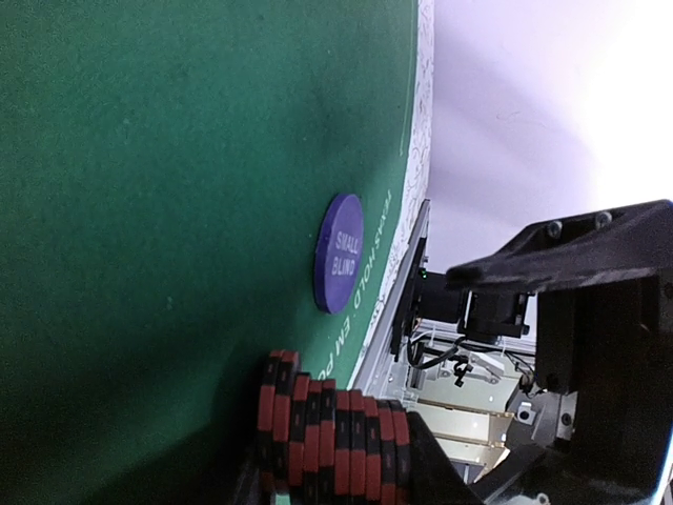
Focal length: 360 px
Input: ok so the surface at (x=543, y=486) and the surface at (x=643, y=215), which one is further away from the camera in this shot
Output: the surface at (x=543, y=486)
Input: For this image, is the surface at (x=354, y=12) less than 30 cm away from the camera?
Output: yes
Input: Which would the camera see as farther away: the surface at (x=485, y=227) or the surface at (x=259, y=99)?
Output: the surface at (x=485, y=227)
Input: Tell me the distance from the viewpoint to the surface at (x=331, y=34). (in centimeters)
Output: 10.1 cm
